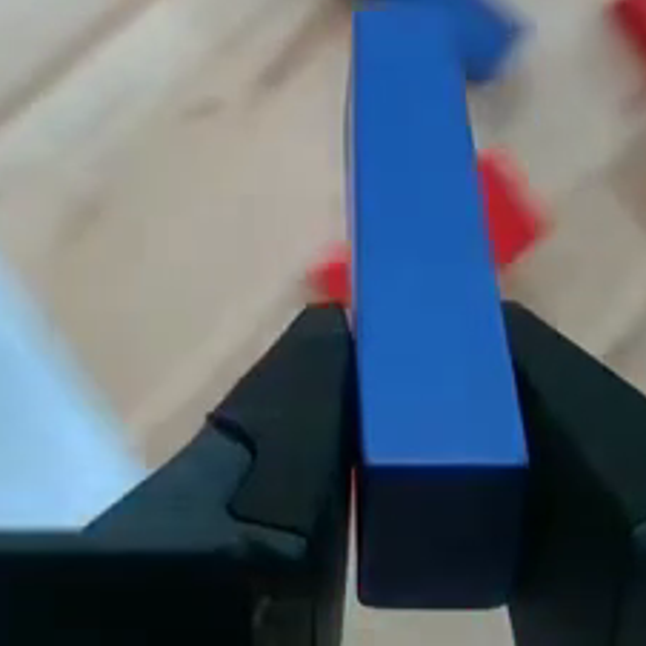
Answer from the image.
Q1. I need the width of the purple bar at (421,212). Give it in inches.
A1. 0.6 in.

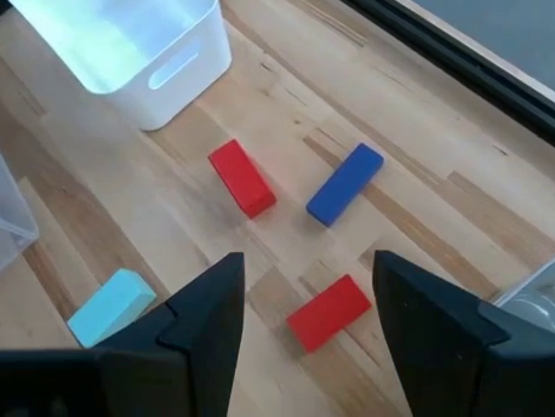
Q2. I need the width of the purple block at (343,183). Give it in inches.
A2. 1.0 in.

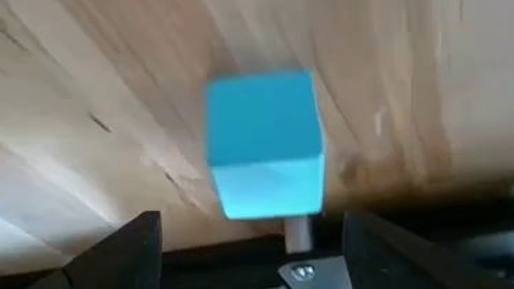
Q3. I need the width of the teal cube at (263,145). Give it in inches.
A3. 1.1 in.

